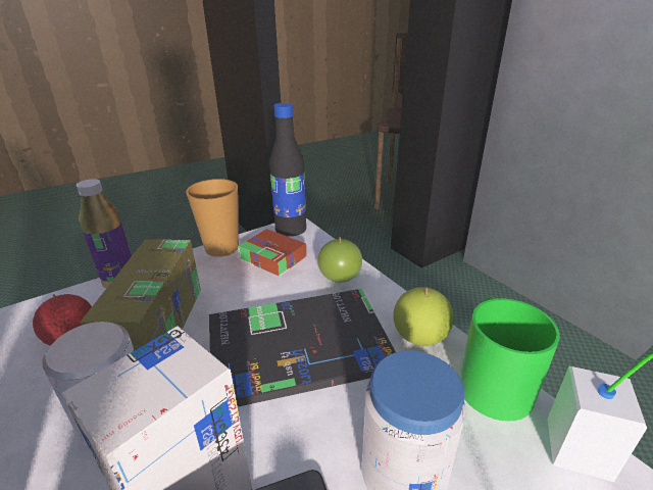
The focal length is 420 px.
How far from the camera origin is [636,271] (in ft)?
4.26

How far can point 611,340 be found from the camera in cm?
143.0

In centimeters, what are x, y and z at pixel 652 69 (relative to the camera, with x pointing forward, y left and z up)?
(111.5, -86.1, 46.2)

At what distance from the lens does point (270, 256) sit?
0.68 meters

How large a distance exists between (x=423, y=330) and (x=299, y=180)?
356mm

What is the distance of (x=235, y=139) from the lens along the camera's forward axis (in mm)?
1900

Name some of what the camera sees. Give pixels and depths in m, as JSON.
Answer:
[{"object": "cup", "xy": [215, 214], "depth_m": 0.676}, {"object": "box", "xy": [272, 251], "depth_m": 0.689}, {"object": "book", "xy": [298, 345], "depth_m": 0.526}, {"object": "jar", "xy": [411, 423], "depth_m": 0.306}]

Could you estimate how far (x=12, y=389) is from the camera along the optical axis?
0.49 metres

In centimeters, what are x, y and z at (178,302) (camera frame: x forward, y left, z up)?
(55.7, 19.6, -7.6)

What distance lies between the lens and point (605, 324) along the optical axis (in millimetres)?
1430

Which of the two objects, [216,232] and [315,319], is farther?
[216,232]

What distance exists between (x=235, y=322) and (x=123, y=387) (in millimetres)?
275

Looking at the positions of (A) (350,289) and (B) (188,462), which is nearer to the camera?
(B) (188,462)

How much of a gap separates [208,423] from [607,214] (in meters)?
1.42

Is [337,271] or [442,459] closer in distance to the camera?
[442,459]

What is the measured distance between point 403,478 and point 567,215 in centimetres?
135.5

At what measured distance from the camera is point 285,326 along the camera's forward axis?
557 mm

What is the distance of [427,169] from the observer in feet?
5.38
